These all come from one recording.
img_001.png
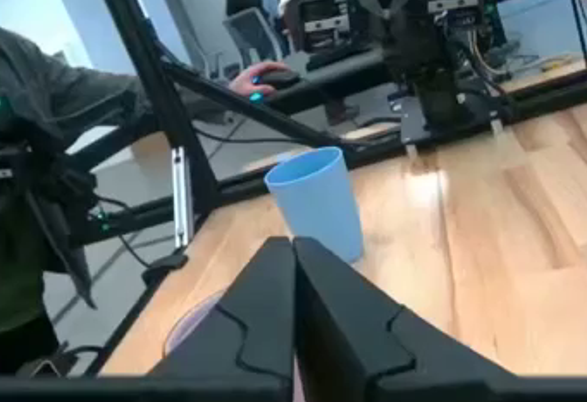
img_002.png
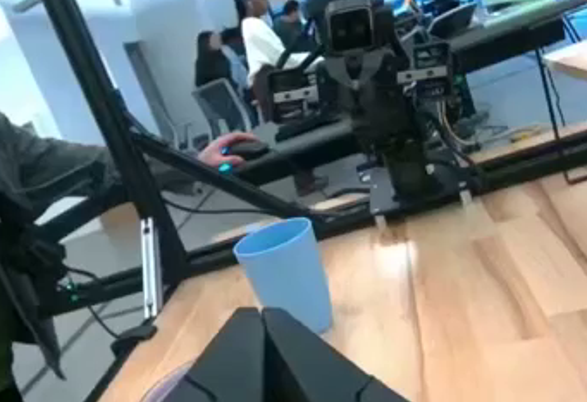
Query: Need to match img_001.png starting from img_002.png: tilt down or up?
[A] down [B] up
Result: [A] down
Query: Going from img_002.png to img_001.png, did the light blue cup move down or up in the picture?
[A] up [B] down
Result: [A] up
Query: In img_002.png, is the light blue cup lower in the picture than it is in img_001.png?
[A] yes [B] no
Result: [A] yes
